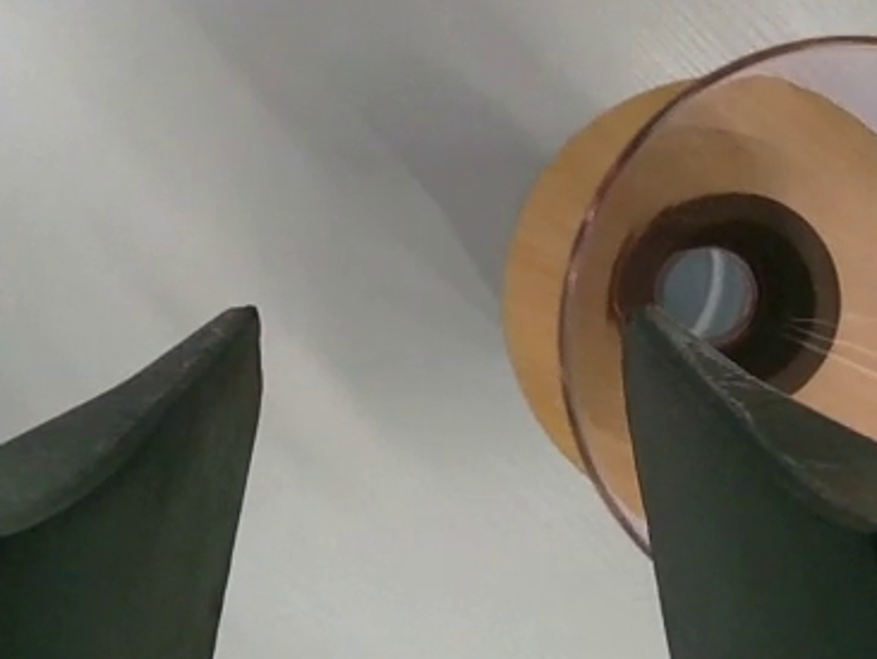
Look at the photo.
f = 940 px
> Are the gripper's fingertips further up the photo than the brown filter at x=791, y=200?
no
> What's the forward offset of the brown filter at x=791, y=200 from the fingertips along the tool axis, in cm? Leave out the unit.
7.9
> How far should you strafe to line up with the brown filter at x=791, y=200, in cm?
9.2 right
